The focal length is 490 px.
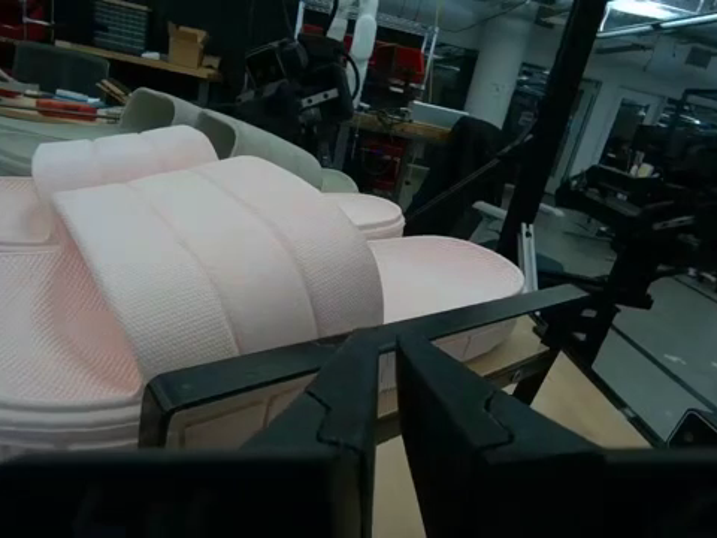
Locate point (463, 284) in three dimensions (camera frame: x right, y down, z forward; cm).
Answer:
(4.9, 0.7, 22.8)

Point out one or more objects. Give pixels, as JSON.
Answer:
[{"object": "pink slides", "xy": [162, 284]}]

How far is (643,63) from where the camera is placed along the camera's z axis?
4.382 metres

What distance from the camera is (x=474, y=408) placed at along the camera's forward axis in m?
0.069

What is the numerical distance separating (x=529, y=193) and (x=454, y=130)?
1468mm

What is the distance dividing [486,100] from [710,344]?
2664 mm

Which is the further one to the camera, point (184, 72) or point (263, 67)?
point (184, 72)

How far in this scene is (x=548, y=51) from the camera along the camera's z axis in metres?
4.429

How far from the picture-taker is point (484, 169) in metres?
0.756

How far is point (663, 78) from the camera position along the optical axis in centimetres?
437.8

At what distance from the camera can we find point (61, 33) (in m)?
3.880

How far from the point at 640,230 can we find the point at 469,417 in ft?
2.891

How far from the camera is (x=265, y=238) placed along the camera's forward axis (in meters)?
0.154

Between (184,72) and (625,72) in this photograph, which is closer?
(184,72)

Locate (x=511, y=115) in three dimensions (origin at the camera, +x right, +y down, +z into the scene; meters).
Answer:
(1.418, -1.422, 4.544)

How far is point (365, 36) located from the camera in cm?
221.7

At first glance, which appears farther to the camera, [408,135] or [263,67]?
[408,135]

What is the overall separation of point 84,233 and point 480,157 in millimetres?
2132
